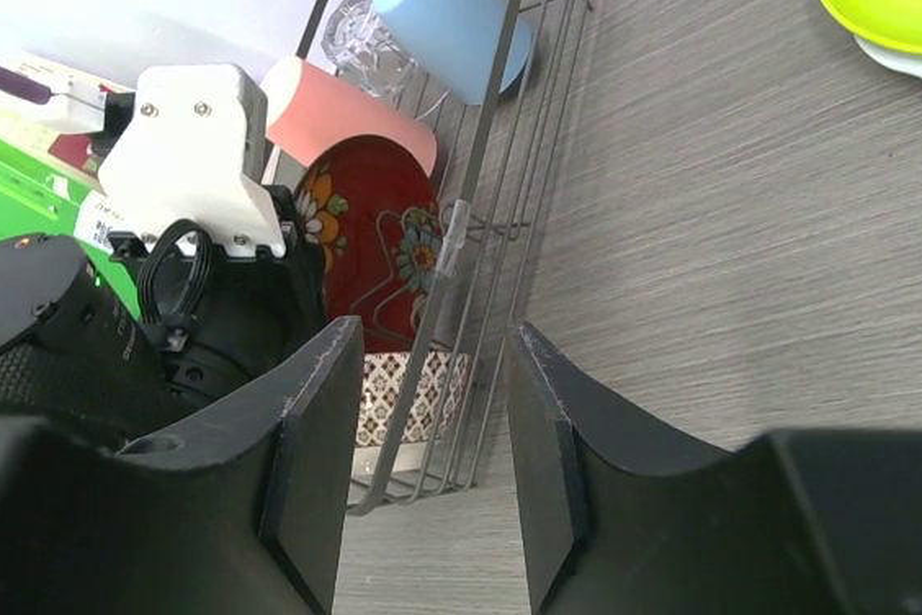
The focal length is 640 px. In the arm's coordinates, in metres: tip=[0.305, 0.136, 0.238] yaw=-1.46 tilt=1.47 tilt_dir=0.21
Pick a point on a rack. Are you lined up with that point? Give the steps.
Rack: at (496, 277)
Where the gripper would land if lowered vertically: (776, 492)
Offset right in the picture: about -0.144 m
Offset up in the picture: about 0.164 m
Picture right, in the arm's axes = (cos(yaw), sin(yaw)) = (cos(-1.46), sin(-1.46)) = (0.111, -0.994)
Picture up, in the arm's axes = (-sin(yaw), cos(yaw)) = (0.994, 0.111)
Move = offset right * picture right + offset up * picture up = -0.144 * (0.111, -0.994) + 0.164 * (0.994, 0.111) = (0.147, 0.161) m
Goal = tip + move = (0.305, 0.136) + (0.147, 0.161) = (0.452, 0.297) m
Length of the move = sqrt(0.147^2 + 0.161^2) = 0.218 m
Lined up (within 0.02 m)? 0.218 >= 0.02, so no
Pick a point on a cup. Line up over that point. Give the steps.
Cup: at (442, 17)
Where the gripper would land if lowered vertically: (776, 492)
Offset right in the picture: about -0.101 m
Offset up in the picture: about 0.311 m
Picture right, in the arm's axes = (cos(yaw), sin(yaw)) = (cos(-1.46), sin(-1.46)) = (0.111, -0.994)
Picture up, in the arm's axes = (-sin(yaw), cos(yaw)) = (0.994, 0.111)
Move = offset right * picture right + offset up * picture up = -0.101 * (0.111, -0.994) + 0.311 * (0.994, 0.111) = (0.298, 0.135) m
Goal = tip + move = (0.305, 0.136) + (0.298, 0.135) = (0.603, 0.271) m
Length of the move = sqrt(0.298^2 + 0.135^2) = 0.327 m
Lined up before moving (within 0.02 m)? 0.327 >= 0.02, so no
